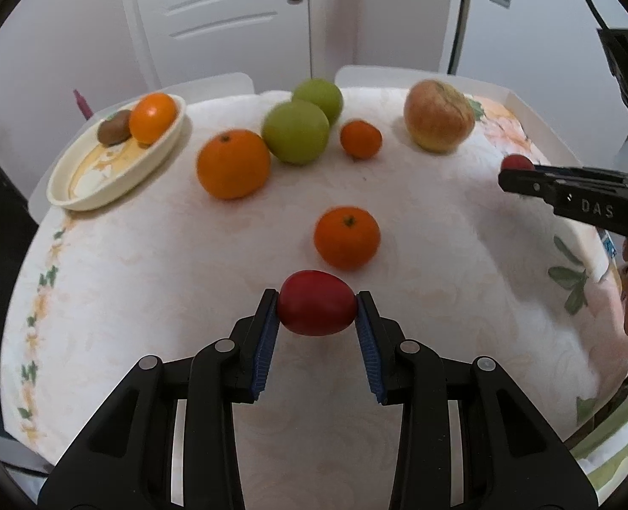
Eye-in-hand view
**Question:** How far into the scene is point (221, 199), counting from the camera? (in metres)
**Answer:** approx. 0.181 metres

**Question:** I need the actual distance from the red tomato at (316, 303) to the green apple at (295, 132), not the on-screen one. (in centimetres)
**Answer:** approx. 13.0 centimetres

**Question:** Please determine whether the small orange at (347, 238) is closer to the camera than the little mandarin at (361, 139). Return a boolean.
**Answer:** true

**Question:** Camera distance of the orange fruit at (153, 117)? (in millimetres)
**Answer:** approx. 200 millimetres

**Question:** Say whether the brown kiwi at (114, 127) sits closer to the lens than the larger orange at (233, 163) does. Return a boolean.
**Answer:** false

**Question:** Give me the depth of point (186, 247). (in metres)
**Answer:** approx. 0.166 metres

